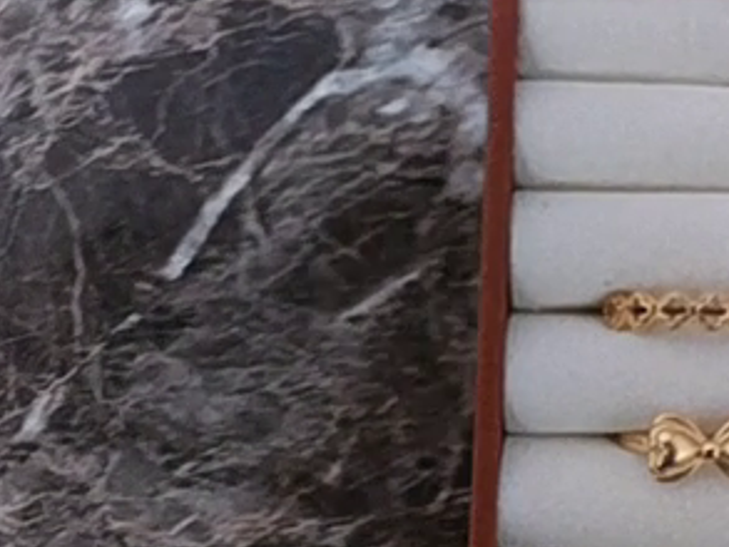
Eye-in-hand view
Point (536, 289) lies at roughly 9.6 cm from the camera.
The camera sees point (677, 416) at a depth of 9.1 cm.
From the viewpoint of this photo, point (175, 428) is 13.0 cm away.
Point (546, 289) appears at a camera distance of 9.6 cm.
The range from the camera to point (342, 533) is 12.3 cm.
